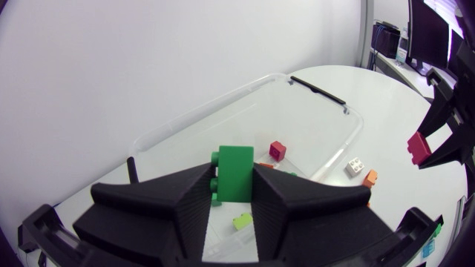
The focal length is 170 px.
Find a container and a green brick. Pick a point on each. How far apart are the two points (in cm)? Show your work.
Container: pixel (223, 99), depth ≈ 26.0 cm
Green brick: pixel (234, 172), depth ≈ 9.4 cm
Offset in the image plane ≈ 6.5 cm
Depth offset = 26.0 − 9.4 = 16.6 cm
Distance = √(offset in the image plane² + depth offset²) = √(6.5² + 16.6²) = 17.8 cm
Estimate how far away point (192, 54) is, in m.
0.419
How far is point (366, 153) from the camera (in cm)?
31.2
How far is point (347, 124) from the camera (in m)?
0.197
